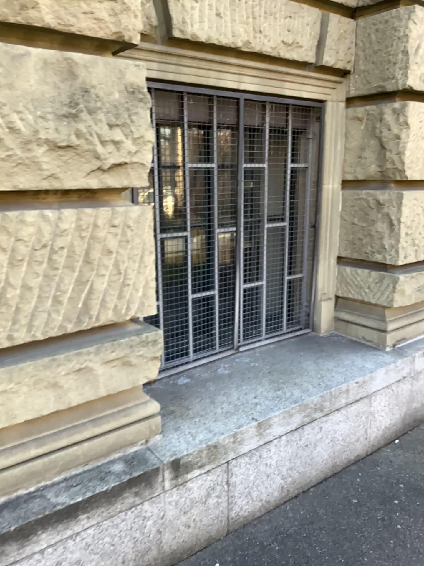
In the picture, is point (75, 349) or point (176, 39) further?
point (176, 39)

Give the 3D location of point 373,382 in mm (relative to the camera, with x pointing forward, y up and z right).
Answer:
(2688, -601, 922)

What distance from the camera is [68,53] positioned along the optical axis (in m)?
1.59

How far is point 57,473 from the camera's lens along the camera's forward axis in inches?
69.5

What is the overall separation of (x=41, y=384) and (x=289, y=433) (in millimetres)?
1265

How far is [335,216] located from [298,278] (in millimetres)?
480

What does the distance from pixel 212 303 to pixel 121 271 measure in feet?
3.65

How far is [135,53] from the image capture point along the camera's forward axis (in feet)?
6.84

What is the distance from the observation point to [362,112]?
2.94 m

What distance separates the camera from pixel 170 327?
262cm

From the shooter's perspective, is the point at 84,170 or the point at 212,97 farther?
the point at 212,97

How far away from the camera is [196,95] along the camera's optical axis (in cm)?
249

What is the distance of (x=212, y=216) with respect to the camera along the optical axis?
2721mm

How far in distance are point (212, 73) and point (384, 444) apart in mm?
2392

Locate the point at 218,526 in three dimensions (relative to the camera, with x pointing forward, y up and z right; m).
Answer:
(2.14, -1.13, 0.03)

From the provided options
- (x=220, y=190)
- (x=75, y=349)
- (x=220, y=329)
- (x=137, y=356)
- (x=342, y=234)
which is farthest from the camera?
(x=342, y=234)

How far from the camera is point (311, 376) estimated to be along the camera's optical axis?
2658mm

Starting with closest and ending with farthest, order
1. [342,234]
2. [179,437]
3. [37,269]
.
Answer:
[37,269]
[179,437]
[342,234]

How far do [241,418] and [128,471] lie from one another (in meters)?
0.60

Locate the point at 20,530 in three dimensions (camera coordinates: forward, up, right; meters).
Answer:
(1.57, -0.84, -0.63)

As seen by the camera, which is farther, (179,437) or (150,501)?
(179,437)

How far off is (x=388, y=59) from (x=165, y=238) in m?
1.66

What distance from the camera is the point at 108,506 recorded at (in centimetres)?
176
